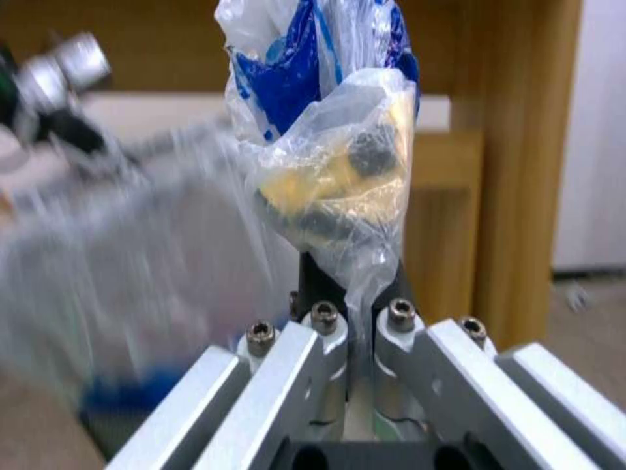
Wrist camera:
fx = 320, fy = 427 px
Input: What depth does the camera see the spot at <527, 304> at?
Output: 66.1 centimetres.
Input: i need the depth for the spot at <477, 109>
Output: 79.0 centimetres.
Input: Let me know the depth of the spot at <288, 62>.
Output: 13.1 centimetres.
